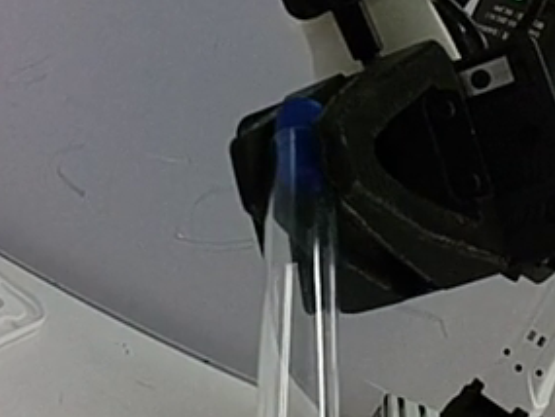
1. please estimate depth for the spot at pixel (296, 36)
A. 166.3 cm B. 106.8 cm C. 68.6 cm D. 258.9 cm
C
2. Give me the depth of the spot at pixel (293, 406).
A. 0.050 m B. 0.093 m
B
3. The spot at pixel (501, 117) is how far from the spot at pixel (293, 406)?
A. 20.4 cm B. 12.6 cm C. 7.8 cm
B
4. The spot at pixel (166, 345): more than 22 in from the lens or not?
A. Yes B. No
A
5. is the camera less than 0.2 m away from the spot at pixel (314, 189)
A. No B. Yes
B
